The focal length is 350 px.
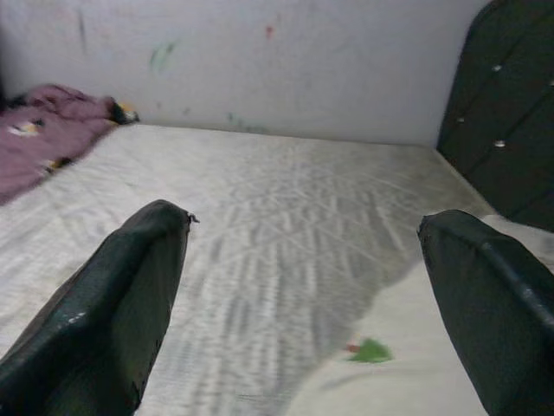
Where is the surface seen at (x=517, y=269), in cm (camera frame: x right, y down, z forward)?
(4.6, 1.2, 6.7)

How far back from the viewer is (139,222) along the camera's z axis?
7.9 centimetres

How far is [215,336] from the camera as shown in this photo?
561 millimetres

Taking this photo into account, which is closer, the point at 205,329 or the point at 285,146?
the point at 205,329

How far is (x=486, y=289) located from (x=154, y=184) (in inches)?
39.93

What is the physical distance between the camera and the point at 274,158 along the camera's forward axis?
1.229 m

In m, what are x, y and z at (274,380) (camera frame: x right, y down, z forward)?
(-0.001, 0.249, 0.503)

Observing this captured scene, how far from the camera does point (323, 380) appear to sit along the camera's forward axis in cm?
40.4

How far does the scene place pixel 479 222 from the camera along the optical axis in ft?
0.285

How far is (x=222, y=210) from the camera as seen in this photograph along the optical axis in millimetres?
901

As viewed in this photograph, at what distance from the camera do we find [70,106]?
1.391 m

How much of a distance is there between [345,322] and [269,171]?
626 mm

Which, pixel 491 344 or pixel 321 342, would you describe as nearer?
pixel 491 344

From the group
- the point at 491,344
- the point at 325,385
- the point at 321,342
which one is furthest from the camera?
the point at 321,342

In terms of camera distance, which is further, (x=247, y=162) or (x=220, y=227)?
(x=247, y=162)

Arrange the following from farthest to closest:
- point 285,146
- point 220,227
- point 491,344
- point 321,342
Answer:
1. point 285,146
2. point 220,227
3. point 321,342
4. point 491,344

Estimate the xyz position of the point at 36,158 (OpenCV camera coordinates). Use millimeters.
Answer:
(-717, -142, 1057)

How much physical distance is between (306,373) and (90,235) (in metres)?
0.557

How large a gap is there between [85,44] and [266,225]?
3.693ft

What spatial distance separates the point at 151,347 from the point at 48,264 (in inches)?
29.19

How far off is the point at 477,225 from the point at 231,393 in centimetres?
48.2

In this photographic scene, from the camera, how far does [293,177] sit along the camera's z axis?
1101 millimetres

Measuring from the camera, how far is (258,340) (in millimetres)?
560
